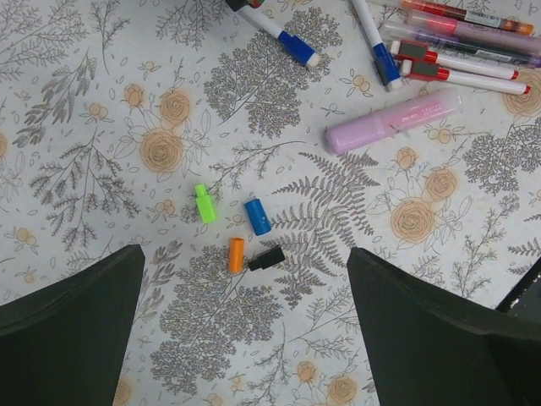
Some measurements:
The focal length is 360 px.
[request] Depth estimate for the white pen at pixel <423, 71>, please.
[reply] The camera is 0.308 m from the white pen at pixel <423, 71>.
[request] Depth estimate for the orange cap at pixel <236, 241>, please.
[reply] The camera is 0.328 m from the orange cap at pixel <236, 241>.
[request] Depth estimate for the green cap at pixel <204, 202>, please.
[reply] The camera is 0.324 m from the green cap at pixel <204, 202>.
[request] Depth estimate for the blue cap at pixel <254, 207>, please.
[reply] The camera is 0.321 m from the blue cap at pixel <254, 207>.
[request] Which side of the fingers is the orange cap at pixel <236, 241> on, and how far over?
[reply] 0.012 m to the left or so.
